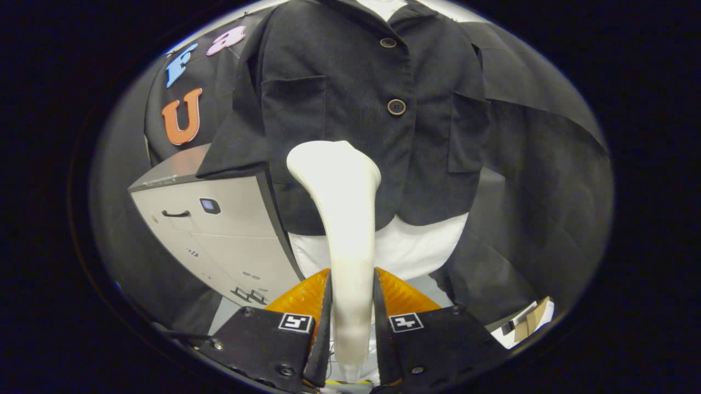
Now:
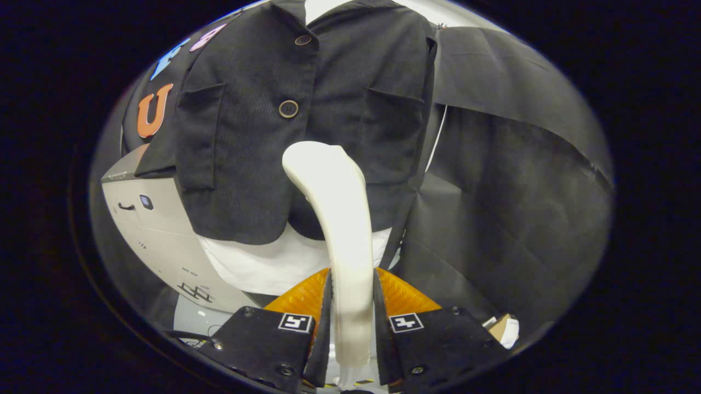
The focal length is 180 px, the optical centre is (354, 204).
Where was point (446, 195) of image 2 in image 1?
[491, 183]
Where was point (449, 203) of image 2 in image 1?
[495, 191]
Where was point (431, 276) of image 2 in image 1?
[480, 262]
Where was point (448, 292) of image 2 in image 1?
[494, 279]
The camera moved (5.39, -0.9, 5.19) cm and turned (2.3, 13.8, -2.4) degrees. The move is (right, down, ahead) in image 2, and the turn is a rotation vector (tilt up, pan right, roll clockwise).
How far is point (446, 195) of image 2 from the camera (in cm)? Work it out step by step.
Same point in image 1: (491, 183)
Lens distortion: too large to triangulate
Estimated depth ≈ 67.4 cm
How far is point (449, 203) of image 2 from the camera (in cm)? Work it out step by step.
Same point in image 1: (495, 191)
Lens distortion: too large to triangulate
Estimated depth ≈ 65.3 cm
